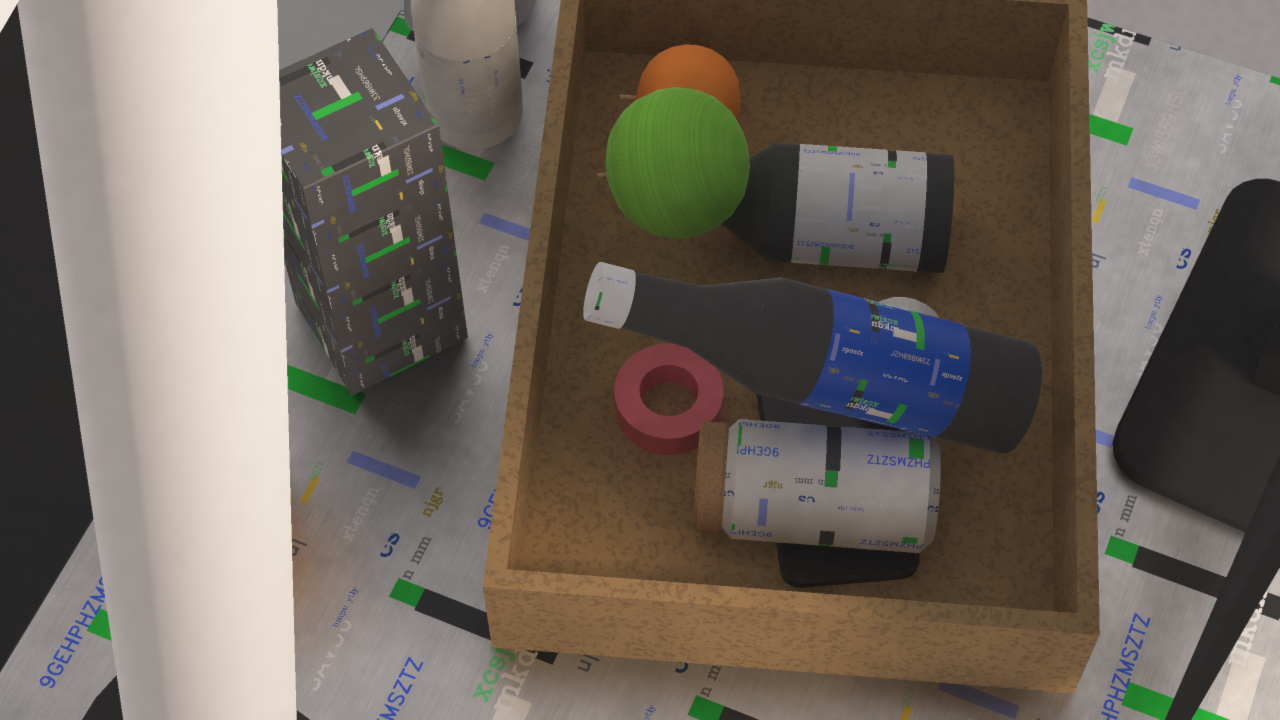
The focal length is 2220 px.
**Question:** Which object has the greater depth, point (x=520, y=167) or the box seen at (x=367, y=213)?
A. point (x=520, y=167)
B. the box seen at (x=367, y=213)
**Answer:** A

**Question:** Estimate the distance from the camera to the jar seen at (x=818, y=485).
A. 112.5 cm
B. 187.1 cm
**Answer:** A

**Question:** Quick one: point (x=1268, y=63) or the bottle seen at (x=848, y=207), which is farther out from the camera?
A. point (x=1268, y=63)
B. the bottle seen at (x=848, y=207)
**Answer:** A

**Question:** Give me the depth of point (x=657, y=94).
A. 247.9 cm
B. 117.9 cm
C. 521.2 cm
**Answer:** B

